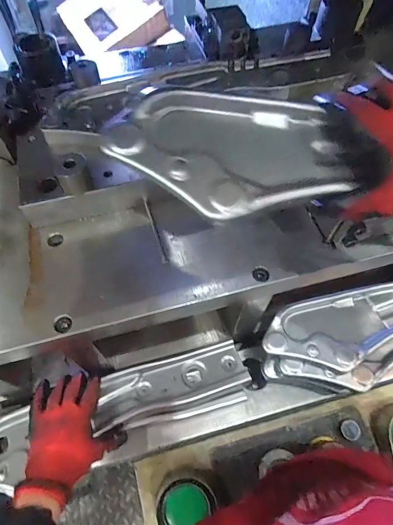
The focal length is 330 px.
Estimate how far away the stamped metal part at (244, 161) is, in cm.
29.9
